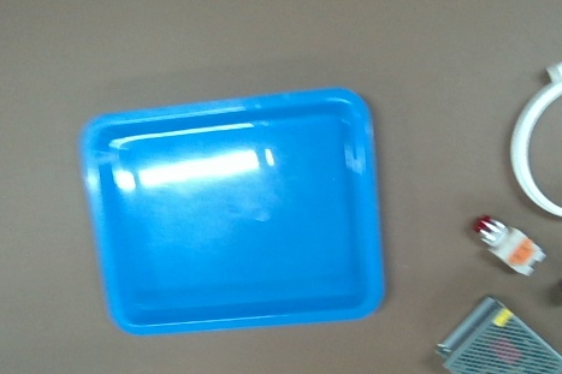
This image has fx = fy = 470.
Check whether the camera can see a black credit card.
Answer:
No
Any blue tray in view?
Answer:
Yes
